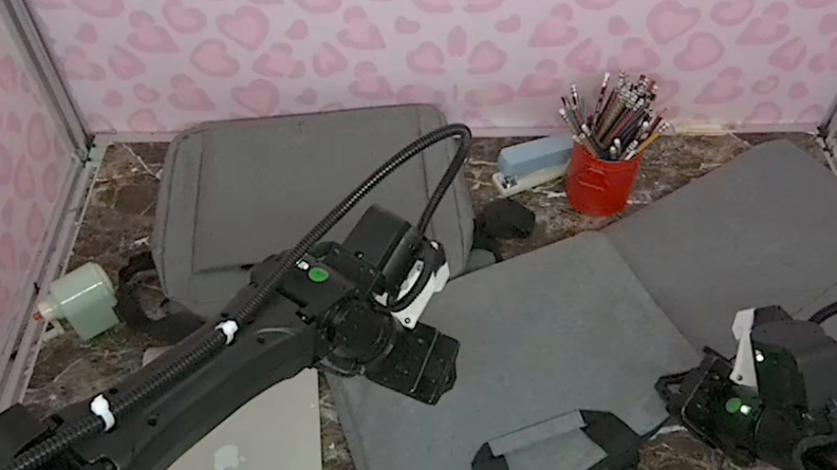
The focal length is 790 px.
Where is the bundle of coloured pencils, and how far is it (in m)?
(624, 118), 1.045 m
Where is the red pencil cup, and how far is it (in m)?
(597, 187), 1.084 m
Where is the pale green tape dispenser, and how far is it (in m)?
(82, 297), 0.961 m
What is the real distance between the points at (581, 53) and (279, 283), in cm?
73.8
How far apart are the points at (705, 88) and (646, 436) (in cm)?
61.8
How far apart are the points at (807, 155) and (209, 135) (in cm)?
89.5
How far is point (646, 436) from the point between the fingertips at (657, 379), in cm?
6.2
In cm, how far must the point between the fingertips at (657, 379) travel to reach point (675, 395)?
9.6
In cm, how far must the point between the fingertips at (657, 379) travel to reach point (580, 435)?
10.1
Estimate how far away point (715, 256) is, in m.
1.042
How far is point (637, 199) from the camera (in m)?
1.154
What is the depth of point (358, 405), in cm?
90.5
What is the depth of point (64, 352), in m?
1.008
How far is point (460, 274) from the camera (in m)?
1.015
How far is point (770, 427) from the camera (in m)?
0.670
